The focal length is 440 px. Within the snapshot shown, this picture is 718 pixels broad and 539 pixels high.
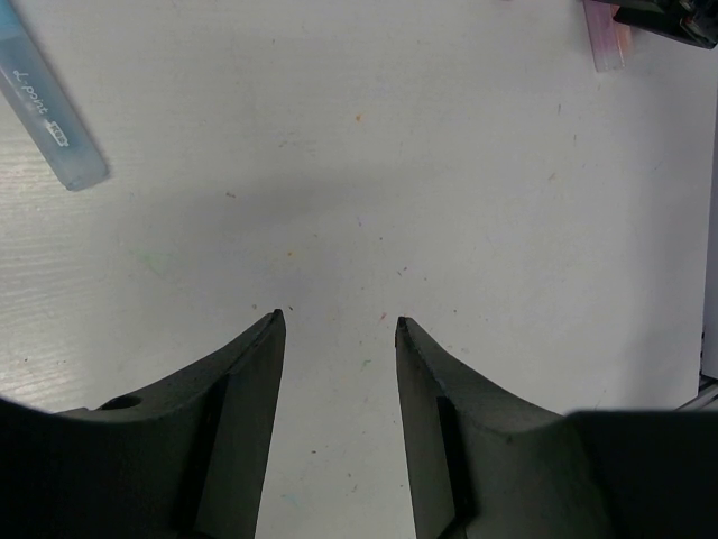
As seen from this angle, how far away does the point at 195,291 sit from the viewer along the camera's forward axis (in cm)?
27.8

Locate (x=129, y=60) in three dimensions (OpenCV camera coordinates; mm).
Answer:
(-128, -119, 243)

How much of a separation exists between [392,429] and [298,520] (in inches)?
3.96

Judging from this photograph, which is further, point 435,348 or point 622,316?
point 622,316

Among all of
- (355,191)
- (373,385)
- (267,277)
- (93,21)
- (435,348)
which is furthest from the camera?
(373,385)

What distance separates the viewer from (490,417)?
0.226 feet

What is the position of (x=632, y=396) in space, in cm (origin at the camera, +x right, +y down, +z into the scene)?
(34.3, 15.5, 54.2)

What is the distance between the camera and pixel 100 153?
0.797ft

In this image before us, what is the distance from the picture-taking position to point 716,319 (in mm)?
636

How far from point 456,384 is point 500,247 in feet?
1.089

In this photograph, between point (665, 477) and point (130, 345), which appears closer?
point (665, 477)

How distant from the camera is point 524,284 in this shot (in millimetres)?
420

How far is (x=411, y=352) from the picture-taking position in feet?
0.364

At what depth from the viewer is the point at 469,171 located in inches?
14.52

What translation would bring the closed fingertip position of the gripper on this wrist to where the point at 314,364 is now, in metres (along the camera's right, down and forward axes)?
(-0.026, 0.050, 0.176)

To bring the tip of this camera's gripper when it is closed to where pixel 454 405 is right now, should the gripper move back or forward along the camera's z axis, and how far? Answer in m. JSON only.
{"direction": "back", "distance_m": 0.073}

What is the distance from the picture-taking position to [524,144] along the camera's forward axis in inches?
15.53

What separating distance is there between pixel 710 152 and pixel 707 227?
0.317ft

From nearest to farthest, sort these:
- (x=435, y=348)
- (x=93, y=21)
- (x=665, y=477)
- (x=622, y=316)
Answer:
(x=665, y=477), (x=435, y=348), (x=93, y=21), (x=622, y=316)

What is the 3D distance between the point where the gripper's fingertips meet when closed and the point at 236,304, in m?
0.160

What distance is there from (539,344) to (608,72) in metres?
0.281

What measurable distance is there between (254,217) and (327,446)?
0.184 meters

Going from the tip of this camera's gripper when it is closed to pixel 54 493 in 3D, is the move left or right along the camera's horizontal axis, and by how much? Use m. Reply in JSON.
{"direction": "left", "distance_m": 0.024}

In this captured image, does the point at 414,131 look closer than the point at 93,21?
No

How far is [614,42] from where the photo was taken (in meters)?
0.420

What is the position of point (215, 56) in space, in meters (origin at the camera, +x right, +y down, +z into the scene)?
(-0.086, -0.131, 0.264)

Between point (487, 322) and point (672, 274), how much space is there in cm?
31.4
